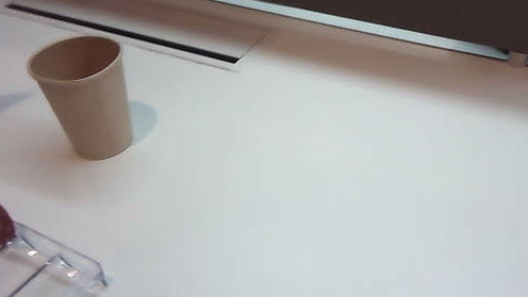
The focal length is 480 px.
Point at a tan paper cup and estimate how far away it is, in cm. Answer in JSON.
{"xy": [96, 99], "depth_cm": 41.0}
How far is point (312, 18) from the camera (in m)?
0.685
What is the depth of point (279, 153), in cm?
46.2
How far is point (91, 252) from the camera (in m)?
0.368
